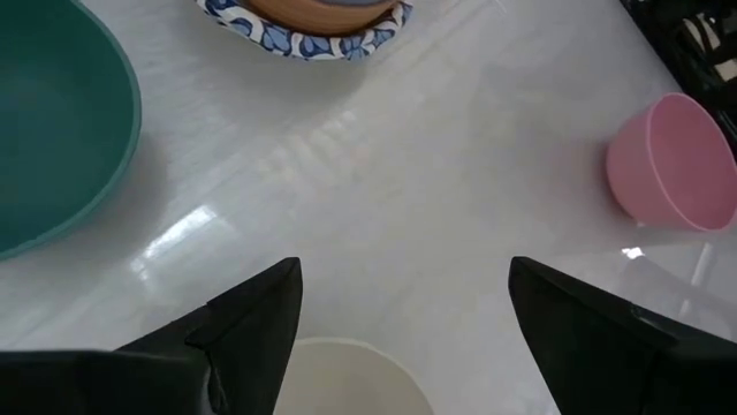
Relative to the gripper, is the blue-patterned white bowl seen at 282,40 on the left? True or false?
True

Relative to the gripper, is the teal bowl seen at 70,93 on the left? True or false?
True

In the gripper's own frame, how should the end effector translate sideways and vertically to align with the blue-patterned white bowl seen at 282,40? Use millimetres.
Left: 72 mm and up: 77 mm

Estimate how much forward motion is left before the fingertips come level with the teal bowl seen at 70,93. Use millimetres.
140 mm

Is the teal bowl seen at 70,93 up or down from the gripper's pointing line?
Up

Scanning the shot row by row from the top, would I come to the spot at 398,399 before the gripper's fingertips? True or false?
False

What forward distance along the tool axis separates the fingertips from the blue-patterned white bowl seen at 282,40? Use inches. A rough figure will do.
7 in

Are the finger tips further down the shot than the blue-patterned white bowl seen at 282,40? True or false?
True

